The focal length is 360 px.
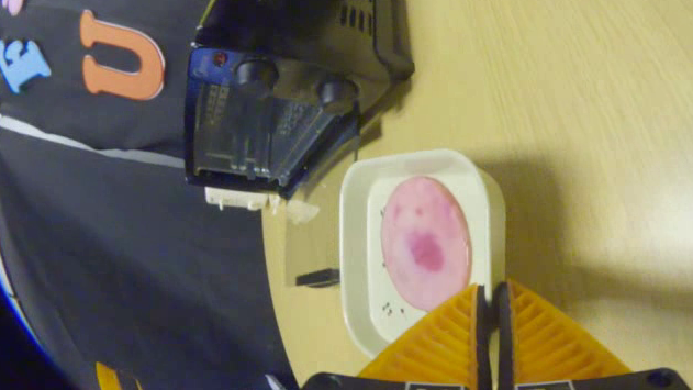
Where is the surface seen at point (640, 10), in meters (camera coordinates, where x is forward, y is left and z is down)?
(0.108, -0.141, -0.108)

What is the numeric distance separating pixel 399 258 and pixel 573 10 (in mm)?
199

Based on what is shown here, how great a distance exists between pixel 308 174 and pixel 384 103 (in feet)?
0.556

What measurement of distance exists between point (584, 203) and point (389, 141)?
8.28 inches

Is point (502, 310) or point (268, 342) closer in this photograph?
point (502, 310)

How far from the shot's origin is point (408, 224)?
19.5cm

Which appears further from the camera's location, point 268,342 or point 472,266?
point 268,342

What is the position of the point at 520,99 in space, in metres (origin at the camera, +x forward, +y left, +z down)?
(0.187, -0.103, -0.066)

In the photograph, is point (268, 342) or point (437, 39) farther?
point (268, 342)

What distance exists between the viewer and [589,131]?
0.144 meters

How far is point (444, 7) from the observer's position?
268 millimetres

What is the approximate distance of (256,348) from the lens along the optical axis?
4.084 feet

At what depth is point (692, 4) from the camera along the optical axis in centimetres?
8.0

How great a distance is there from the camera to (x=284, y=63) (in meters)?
0.256

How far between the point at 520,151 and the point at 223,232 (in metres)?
0.921

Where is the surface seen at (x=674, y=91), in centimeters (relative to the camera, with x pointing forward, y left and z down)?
(9.8, -14.1, -5.0)

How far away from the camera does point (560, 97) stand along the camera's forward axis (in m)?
0.160

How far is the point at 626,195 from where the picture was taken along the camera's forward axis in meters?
0.125

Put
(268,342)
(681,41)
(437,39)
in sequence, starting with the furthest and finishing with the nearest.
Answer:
(268,342) > (437,39) > (681,41)

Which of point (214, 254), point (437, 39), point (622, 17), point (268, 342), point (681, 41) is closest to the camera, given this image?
point (681, 41)

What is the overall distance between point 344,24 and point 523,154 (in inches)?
8.04

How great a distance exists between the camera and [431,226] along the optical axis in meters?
0.177

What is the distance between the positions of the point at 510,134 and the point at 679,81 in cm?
10.9
